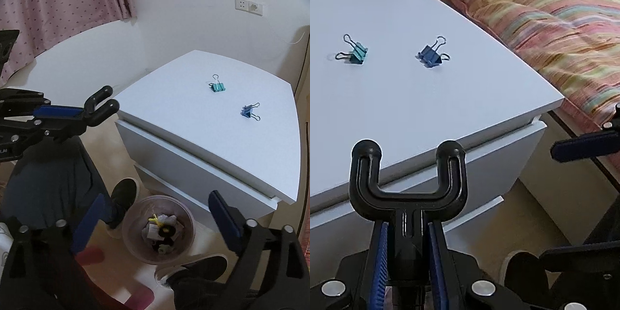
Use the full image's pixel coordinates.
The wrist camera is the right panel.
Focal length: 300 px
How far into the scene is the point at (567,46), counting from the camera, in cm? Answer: 56
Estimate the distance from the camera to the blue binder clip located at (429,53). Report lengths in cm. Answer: 31
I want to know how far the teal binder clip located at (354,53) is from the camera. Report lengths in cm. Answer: 28
